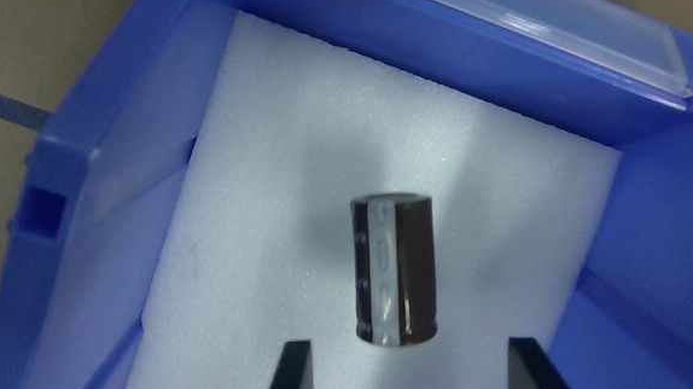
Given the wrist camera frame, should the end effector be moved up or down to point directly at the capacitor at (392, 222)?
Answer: Up
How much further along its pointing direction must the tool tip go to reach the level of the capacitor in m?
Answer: Approximately 0.042 meters
